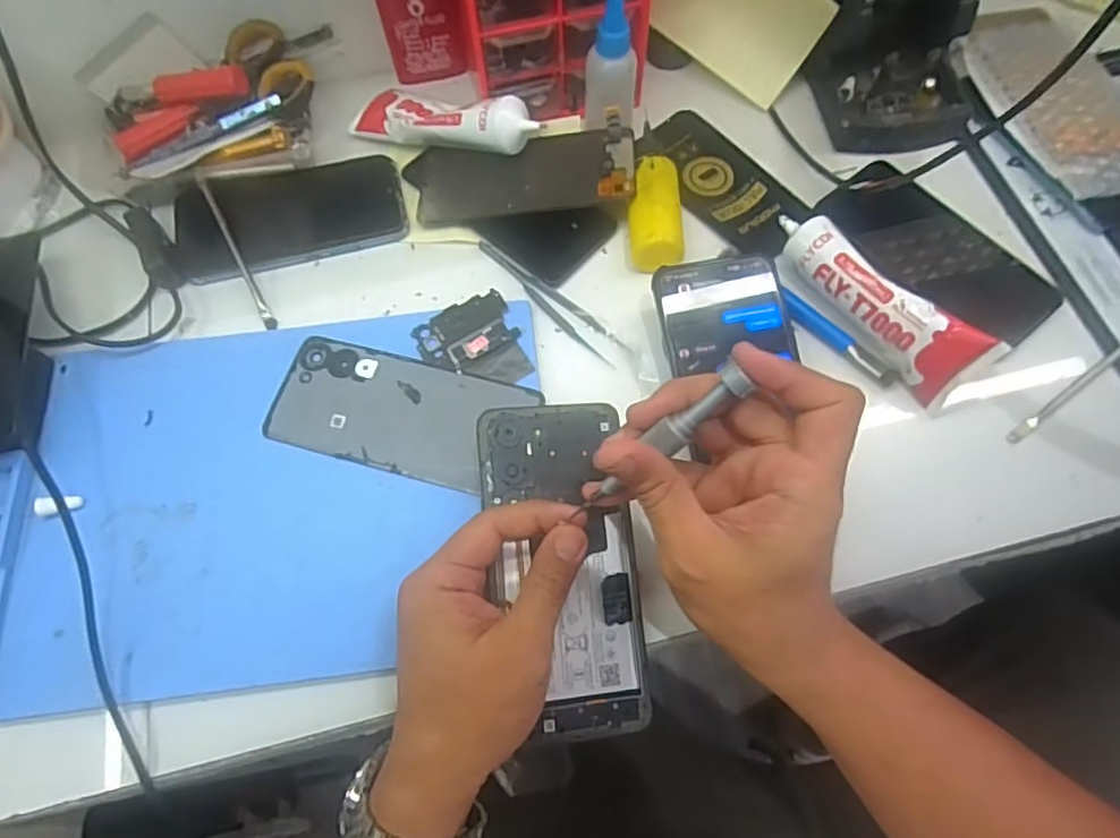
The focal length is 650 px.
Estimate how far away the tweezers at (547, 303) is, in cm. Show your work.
Opposite edges: (478, 247), (629, 361)
True span across the view ≈ 12.9 cm
Span in the image = √((629 - 478)² + (361 - 247)²) = 189 px
Distance = focal length × true span / span in the image = 650 × 12.9 / 189 = 44.4 cm
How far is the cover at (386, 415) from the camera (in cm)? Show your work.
Opposite edges: (304, 341), (541, 403)
True span across the view ≈ 15.3 cm
Span in the image = √((541 - 304)² + (403 - 341)²) = 245 px
Distance = focal length × true span / span in the image = 650 × 15.3 / 245 = 40.6 cm
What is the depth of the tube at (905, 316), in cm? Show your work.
Opposite edges: (779, 216), (991, 365)
True span across the view ≈ 16.3 cm
Span in the image = √((991 - 779)² + (365 - 216)²) = 259 px
Distance = focal length × true span / span in the image = 650 × 16.3 / 259 = 40.9 cm
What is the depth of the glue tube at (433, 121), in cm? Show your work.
Opposite edges: (359, 112), (541, 130)
True span across the view ≈ 13.3 cm
Span in the image = √((541 - 359)² + (130 - 112)²) = 183 px
Distance = focal length × true span / span in the image = 650 × 13.3 / 183 = 47.2 cm
